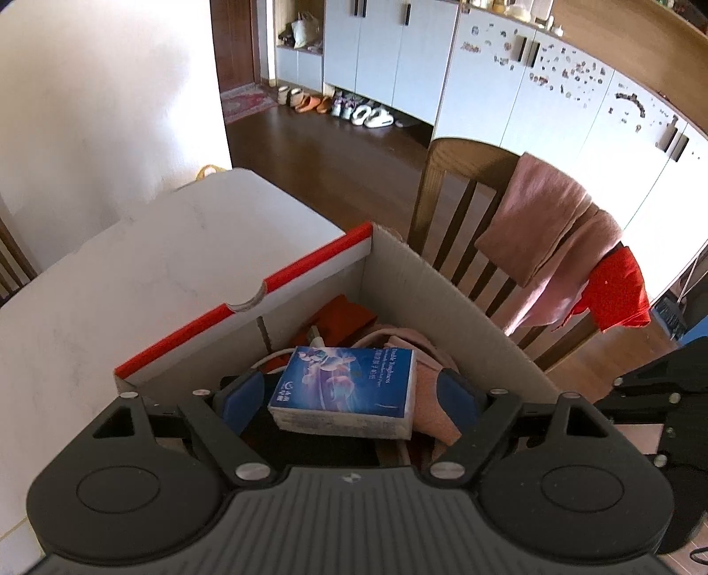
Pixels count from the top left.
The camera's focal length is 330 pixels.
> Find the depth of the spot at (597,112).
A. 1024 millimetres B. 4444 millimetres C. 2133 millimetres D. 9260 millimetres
A
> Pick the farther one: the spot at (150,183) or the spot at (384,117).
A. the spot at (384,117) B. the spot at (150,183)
A
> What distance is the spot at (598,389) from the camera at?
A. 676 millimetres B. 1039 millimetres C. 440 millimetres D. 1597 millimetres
B
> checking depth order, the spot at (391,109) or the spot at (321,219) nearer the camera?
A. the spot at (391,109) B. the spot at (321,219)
B
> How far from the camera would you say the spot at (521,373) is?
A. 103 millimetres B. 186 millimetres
B
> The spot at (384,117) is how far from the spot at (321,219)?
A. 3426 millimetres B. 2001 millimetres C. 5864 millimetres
B
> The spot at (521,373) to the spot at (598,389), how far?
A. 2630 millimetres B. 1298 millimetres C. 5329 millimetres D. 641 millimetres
B
